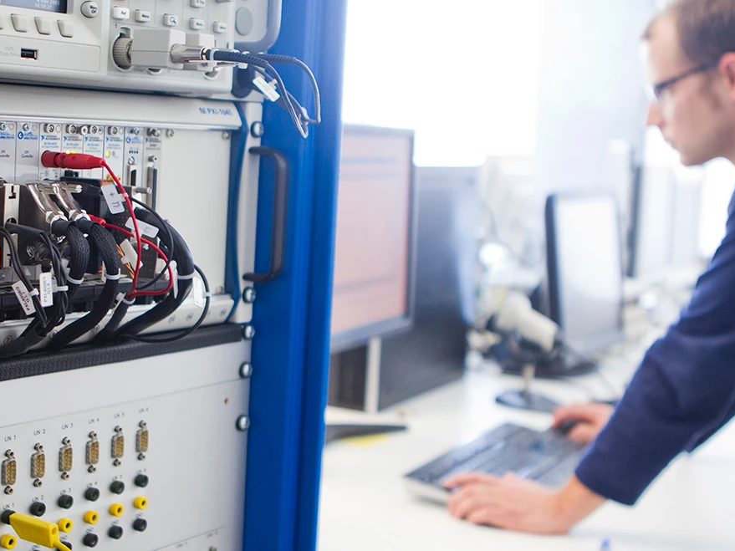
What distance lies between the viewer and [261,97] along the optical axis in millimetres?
883

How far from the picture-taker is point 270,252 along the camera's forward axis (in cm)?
89

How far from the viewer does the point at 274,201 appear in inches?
34.5

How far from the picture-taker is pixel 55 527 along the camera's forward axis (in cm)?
73

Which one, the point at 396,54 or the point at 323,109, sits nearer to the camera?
the point at 323,109

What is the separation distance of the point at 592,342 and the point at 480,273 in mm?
309

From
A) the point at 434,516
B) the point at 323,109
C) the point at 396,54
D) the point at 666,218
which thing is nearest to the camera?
the point at 323,109

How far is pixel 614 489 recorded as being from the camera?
1.29 meters

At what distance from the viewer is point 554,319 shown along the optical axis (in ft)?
6.42

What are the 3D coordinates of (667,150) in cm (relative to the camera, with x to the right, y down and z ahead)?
(120, -50, 375)

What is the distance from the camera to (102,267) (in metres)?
0.76

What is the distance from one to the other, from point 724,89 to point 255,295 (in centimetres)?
103

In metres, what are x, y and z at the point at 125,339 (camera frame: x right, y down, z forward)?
(-0.22, 0.06, 0.81)

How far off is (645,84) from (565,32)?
417mm

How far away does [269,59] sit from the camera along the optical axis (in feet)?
2.52

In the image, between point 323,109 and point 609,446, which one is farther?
point 609,446

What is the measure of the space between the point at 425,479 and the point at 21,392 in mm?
754

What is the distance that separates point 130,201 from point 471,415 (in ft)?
3.88

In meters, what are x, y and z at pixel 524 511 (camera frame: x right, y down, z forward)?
(0.22, 0.33, 1.29)

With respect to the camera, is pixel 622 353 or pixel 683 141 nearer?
pixel 683 141

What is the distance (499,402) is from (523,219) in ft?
3.19

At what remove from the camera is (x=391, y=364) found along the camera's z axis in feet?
5.97

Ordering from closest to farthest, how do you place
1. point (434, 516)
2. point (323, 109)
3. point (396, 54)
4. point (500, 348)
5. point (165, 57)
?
1. point (165, 57)
2. point (323, 109)
3. point (434, 516)
4. point (500, 348)
5. point (396, 54)
